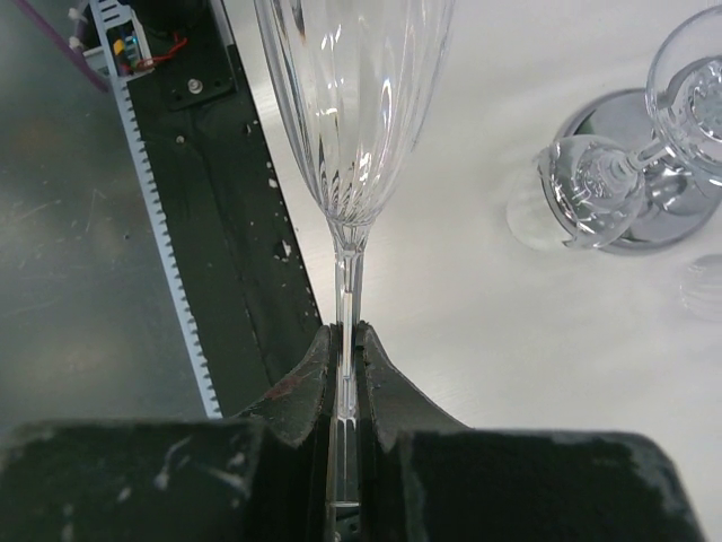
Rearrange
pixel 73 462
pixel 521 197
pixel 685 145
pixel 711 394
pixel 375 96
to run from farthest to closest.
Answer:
pixel 711 394, pixel 521 197, pixel 685 145, pixel 375 96, pixel 73 462

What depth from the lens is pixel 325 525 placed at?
2.63 inches

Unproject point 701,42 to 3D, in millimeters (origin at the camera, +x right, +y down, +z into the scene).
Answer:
(129, -88, 166)

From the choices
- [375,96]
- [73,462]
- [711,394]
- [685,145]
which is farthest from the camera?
[711,394]

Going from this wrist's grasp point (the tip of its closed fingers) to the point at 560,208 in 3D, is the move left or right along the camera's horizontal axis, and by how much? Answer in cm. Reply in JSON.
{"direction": "right", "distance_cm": 12.7}

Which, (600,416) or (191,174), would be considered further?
(191,174)

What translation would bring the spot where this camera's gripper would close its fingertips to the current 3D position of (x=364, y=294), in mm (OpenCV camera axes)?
(8, -2, 261)

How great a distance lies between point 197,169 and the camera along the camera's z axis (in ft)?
1.389

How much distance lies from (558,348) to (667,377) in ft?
0.318

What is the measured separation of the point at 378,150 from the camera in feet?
0.338

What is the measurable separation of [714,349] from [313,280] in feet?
1.189

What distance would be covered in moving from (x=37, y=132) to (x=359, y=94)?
1.590 feet

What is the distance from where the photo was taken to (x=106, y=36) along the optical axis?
43.9 cm

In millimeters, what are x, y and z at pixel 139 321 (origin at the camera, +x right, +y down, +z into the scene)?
(-212, 44, 420)

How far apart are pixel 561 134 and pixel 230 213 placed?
1.035ft

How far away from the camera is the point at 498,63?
0.411 metres

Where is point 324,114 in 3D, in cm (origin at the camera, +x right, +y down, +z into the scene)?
(-0.8, -3.5, 9.6)

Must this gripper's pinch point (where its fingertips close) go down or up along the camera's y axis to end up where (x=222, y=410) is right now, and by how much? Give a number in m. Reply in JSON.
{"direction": "down", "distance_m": 0.106}

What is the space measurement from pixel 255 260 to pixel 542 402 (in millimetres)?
292

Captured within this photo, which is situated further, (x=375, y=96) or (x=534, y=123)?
(x=534, y=123)

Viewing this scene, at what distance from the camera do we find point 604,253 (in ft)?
1.299

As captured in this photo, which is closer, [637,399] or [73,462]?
[73,462]

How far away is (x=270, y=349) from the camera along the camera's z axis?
41.0cm

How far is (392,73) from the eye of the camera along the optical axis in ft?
0.318

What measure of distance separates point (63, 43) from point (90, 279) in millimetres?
237

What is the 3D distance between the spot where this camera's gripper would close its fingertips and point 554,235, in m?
0.193

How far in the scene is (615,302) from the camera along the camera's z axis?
0.393m
